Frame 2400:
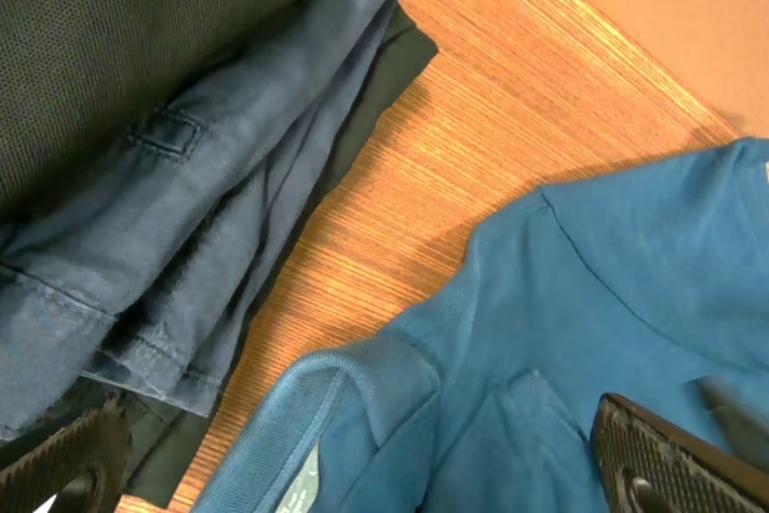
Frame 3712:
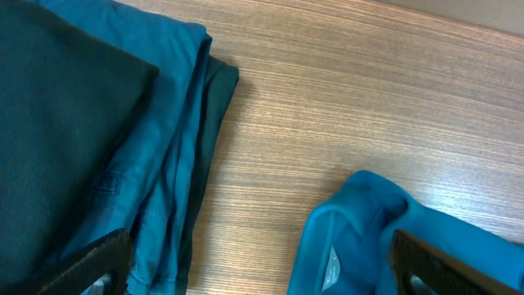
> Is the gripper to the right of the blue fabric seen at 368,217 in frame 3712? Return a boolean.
false
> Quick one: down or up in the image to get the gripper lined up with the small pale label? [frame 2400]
down
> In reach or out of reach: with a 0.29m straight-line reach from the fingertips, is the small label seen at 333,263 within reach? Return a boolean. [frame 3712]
true
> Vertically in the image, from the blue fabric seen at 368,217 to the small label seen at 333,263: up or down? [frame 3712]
down
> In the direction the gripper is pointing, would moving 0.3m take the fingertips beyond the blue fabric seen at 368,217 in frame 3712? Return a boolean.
true
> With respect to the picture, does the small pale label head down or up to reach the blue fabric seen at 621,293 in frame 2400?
up
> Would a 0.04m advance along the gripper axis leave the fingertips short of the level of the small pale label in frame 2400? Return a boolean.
true
